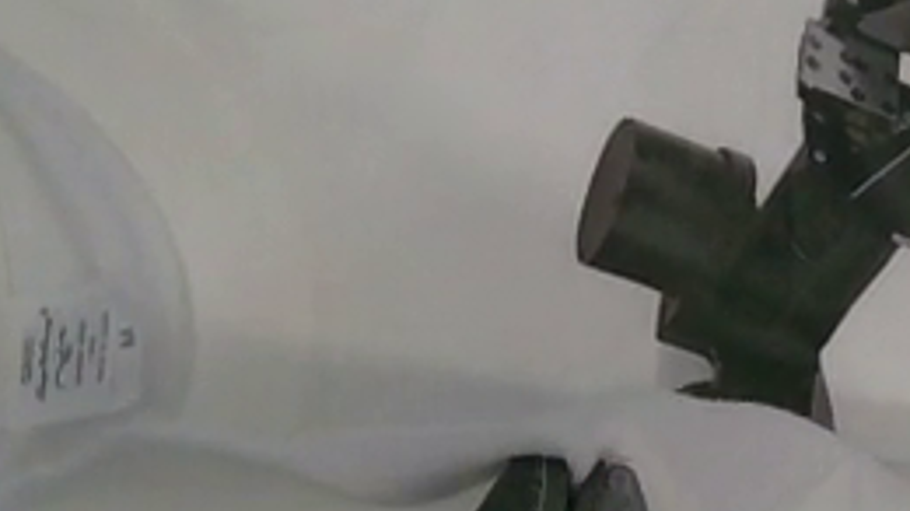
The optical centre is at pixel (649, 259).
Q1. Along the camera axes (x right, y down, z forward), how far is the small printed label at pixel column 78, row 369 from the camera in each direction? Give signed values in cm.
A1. -12.0, 2.3, 28.7

